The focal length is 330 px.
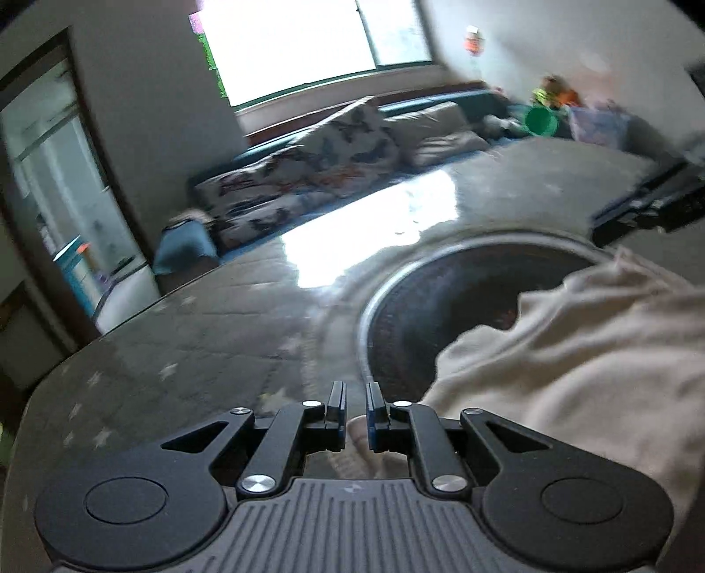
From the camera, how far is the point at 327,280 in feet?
1.152

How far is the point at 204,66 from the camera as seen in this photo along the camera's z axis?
1.297 m

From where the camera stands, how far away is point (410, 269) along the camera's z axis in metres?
0.327

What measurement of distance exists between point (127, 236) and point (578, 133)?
457.2 centimetres

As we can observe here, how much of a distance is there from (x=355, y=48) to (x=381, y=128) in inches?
51.52

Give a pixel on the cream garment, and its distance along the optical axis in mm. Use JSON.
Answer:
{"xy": [573, 366], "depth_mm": 165}

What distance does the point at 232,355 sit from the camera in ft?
0.951

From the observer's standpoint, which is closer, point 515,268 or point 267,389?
point 267,389

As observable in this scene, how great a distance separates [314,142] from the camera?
157.0 centimetres

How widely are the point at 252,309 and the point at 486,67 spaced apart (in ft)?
9.501

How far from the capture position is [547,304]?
0.661 ft

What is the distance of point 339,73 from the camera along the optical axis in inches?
87.62

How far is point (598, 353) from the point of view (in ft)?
0.530

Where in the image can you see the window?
(304,39)

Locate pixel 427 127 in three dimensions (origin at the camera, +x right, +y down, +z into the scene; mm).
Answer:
(457, -1136, 1757)

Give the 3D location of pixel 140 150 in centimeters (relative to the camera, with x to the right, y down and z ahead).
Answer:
(-117.5, -89.3, 136.4)

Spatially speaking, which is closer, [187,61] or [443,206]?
[443,206]

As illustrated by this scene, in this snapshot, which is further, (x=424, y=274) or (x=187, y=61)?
(x=187, y=61)

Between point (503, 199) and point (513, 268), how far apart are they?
0.579ft
